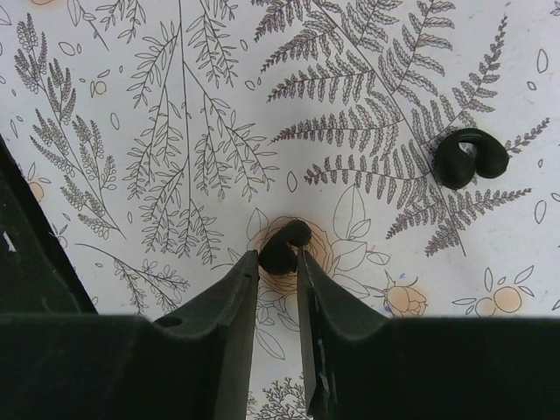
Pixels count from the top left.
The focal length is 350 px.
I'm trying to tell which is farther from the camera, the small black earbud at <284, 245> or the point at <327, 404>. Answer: the small black earbud at <284, 245>
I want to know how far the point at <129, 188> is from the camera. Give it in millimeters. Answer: 170 millimeters
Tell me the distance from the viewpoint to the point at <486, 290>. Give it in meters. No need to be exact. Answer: 0.15 meters
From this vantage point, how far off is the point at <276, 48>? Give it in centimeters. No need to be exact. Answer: 15 centimeters
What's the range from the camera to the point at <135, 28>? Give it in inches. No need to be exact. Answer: 6 inches
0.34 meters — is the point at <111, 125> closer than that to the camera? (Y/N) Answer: Y
